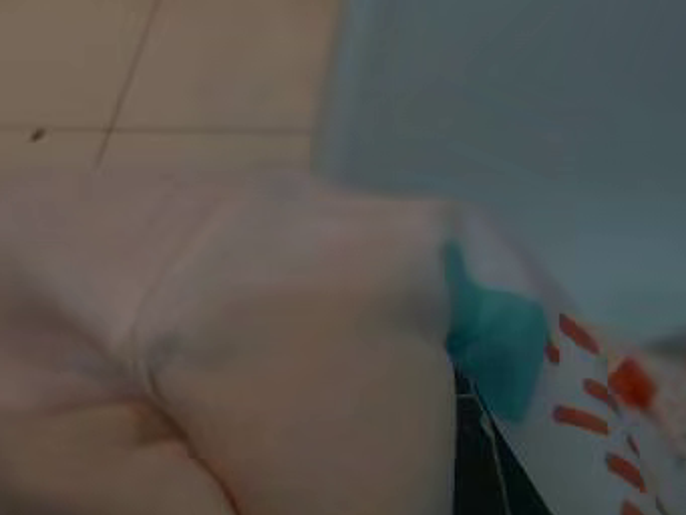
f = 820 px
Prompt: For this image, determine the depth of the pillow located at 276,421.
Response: 7.3 centimetres or so.

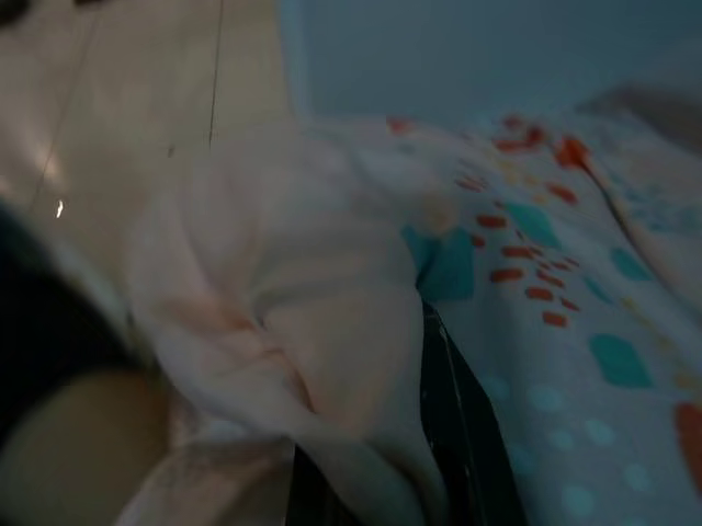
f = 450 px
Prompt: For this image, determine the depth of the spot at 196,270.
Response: 10.7 centimetres or so.

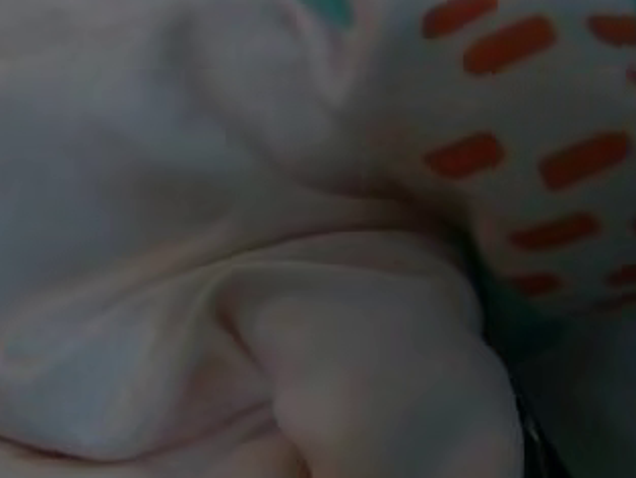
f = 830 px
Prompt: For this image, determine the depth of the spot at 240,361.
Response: 7.5 centimetres or so.

